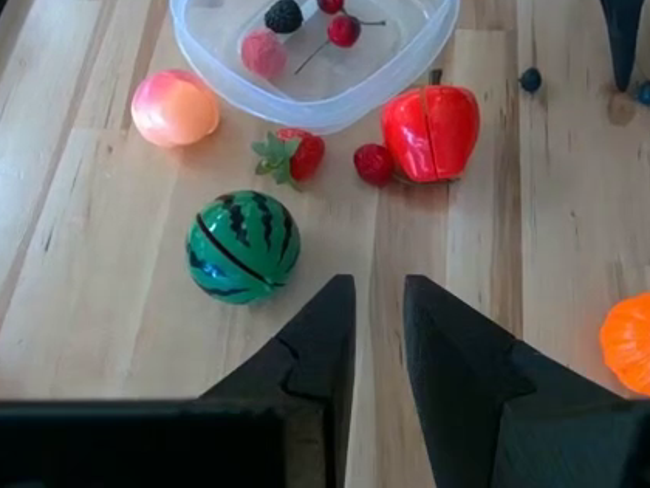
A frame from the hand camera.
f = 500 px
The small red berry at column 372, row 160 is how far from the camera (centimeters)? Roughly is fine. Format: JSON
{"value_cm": 31}

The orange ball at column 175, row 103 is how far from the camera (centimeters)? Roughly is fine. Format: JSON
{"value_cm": 31}

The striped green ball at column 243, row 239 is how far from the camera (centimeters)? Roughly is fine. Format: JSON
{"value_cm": 25}

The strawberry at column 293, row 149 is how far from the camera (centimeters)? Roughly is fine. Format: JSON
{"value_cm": 30}

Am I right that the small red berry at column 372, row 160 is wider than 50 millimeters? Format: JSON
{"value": false}

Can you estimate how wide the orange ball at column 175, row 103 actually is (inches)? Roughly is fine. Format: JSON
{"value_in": 2}

